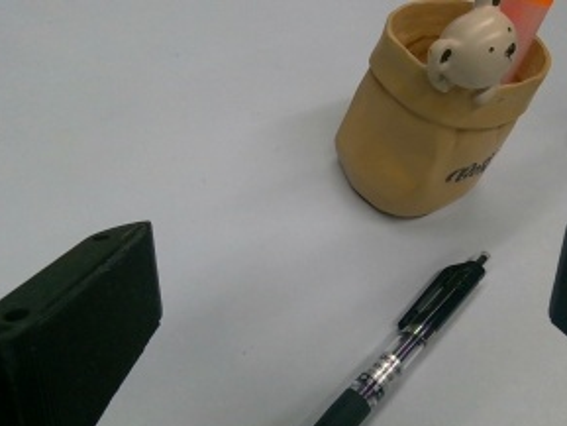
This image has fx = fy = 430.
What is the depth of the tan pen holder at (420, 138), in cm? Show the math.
Real span ≈ 6.8 cm
Edge pixels: (365, 76), (499, 145)
Apparent span = √((499 − 365)² + (145 − 76)²) = 151 px
Depth = focal length × real span ÷ apparent span = 430 × 6.8 ÷ 151 = 19.4 cm
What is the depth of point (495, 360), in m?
0.180
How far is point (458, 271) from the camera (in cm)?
19.4
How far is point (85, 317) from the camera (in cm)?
6.8
